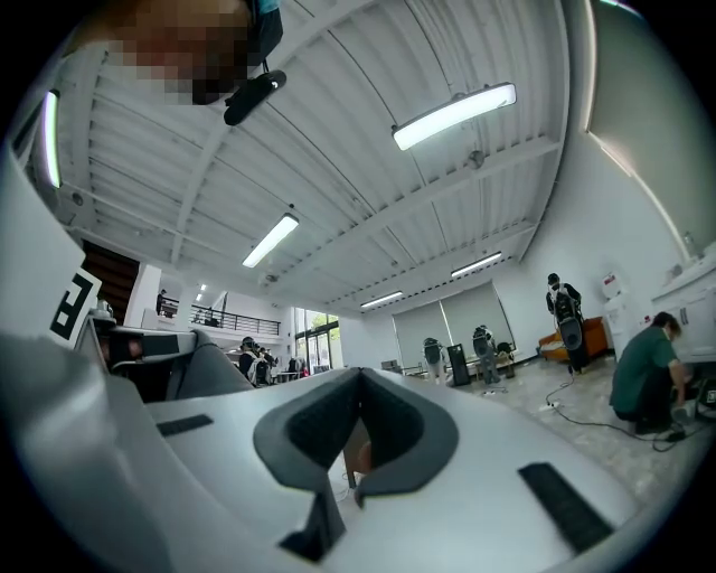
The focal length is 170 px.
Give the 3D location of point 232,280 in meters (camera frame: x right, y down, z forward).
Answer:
(-2.590, -0.127, 2.876)

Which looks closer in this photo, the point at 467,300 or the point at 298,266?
the point at 298,266

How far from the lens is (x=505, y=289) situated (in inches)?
162.63

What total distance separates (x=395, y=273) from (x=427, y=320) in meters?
2.298

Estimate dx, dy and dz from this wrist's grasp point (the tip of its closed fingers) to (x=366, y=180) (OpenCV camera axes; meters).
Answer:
(0.052, -1.251, 1.619)

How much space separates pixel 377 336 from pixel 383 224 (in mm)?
4243

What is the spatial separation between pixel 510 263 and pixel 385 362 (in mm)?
4998

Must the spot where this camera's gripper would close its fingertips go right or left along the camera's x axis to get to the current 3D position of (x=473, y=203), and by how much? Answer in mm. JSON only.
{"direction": "right", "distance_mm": 1708}

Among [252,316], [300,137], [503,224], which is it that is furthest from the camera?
[252,316]

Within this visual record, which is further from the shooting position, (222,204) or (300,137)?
(222,204)

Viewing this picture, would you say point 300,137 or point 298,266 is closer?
point 300,137

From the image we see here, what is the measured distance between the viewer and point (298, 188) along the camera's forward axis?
1668 mm

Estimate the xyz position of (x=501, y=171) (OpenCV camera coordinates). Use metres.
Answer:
(1.876, -1.550, 1.619)

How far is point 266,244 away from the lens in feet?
6.293

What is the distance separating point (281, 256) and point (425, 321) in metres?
4.573

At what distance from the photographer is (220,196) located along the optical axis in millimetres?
1470

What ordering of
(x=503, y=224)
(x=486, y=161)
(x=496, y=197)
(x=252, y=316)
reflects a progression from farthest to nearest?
(x=252, y=316) → (x=503, y=224) → (x=496, y=197) → (x=486, y=161)

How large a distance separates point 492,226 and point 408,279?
2125mm

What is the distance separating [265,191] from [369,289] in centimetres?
331.3

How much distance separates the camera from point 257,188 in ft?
5.053

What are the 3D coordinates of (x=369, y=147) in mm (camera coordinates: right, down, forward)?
(72, -1362, 1372)

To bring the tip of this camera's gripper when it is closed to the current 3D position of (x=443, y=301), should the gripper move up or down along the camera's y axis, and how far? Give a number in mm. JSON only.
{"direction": "down", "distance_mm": 427}

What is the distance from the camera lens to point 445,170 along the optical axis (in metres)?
1.663

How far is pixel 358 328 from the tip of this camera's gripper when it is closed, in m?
6.011

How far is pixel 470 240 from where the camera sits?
3055mm

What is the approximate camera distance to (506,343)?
3813 mm

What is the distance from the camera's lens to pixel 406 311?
5653 mm
